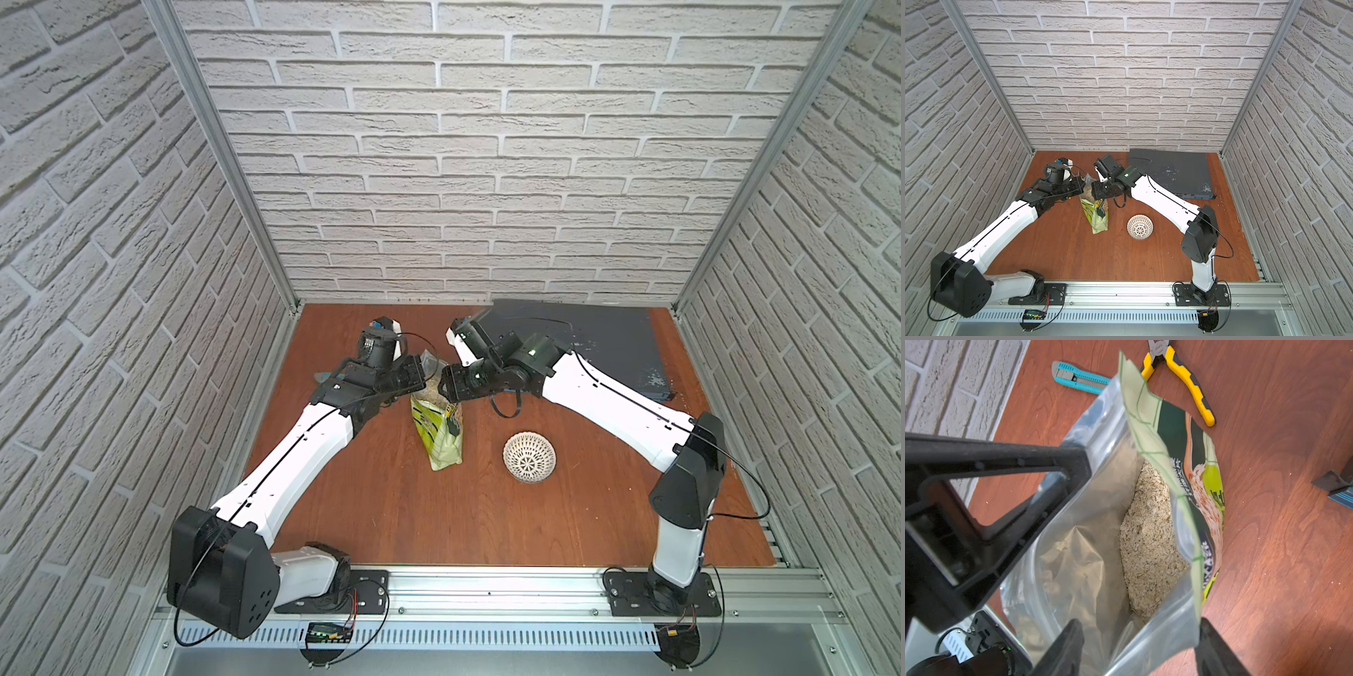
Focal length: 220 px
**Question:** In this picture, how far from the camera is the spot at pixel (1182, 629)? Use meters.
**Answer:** 0.090 m

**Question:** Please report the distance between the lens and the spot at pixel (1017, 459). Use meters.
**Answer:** 0.099 m

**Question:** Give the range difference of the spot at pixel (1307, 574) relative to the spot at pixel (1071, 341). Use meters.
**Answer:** -0.178 m

